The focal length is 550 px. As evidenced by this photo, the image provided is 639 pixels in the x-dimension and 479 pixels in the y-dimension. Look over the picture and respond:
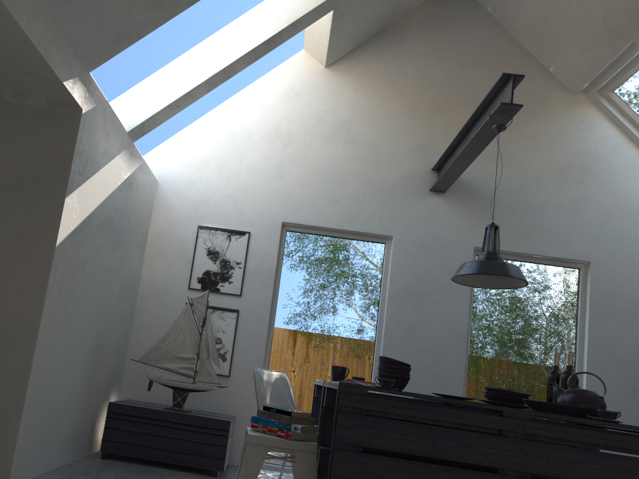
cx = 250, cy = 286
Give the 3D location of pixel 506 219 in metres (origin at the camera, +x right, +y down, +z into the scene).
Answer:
(2.22, -0.58, 4.76)

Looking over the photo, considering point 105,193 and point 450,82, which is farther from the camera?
point 450,82

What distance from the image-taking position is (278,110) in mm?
5022

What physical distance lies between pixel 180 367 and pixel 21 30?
8.41ft

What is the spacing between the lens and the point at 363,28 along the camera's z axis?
4845 millimetres

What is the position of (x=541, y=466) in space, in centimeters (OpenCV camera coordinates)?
(117, 74, 223)

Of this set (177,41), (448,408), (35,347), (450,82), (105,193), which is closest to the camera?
(448,408)

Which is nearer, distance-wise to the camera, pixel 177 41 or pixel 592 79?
pixel 592 79

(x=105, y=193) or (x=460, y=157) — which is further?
(x=460, y=157)

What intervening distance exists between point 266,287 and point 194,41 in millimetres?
9389

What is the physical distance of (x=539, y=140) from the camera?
4.86 m

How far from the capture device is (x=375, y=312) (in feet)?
15.7

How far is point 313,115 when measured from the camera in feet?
16.4

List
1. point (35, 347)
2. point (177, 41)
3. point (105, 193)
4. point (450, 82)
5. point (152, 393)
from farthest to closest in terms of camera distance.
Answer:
point (177, 41), point (450, 82), point (152, 393), point (105, 193), point (35, 347)

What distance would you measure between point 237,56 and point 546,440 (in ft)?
10.5

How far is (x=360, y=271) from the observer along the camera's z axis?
4.84 m

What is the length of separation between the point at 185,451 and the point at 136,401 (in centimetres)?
74

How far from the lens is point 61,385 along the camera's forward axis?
133 inches

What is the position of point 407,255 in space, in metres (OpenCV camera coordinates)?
(1.35, -0.27, 4.75)

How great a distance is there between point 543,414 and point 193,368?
8.44 feet

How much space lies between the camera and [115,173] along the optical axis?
12.6ft

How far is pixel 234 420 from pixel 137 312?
4.20ft

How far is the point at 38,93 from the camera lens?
3040 mm
